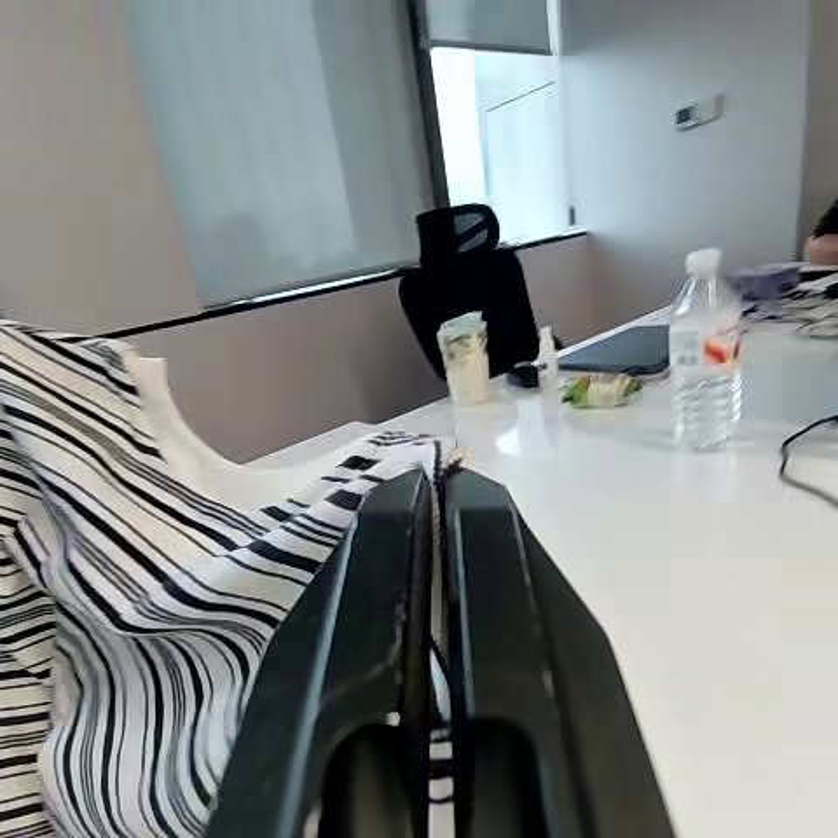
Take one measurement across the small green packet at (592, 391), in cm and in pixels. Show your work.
True size: about 10.9 cm
Opposite edges: (564, 391), (636, 391)
Size in pixels = 636 - 564 = 72 px
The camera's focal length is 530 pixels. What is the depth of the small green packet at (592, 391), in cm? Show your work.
Depth = focal length * true size / size in pixels = 530 * 10.9 / 72 = 80.2 cm
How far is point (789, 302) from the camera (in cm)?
117.1
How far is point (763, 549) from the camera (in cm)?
43.9
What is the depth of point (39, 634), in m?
0.163
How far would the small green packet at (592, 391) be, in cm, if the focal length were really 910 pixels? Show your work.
Depth = focal length * true size / size in pixels = 910 * 10.9 / 72 = 137.8 cm
